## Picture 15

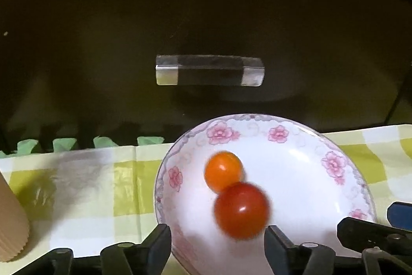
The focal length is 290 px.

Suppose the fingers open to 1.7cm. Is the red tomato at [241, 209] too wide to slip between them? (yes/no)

Yes

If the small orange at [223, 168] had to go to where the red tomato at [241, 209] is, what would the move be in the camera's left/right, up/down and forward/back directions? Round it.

1cm right, 3cm down, 3cm back

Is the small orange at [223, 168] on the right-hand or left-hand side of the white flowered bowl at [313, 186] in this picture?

Left

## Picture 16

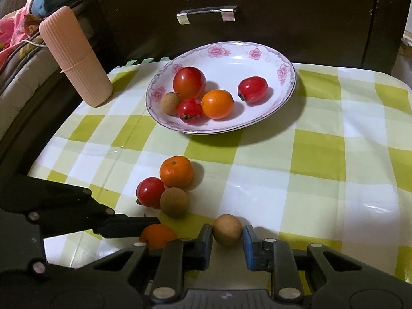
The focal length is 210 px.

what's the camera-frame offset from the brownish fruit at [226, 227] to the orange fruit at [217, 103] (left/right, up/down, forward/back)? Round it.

1cm left, 11cm up, 7cm forward

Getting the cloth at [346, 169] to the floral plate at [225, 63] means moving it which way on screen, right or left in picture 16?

Left

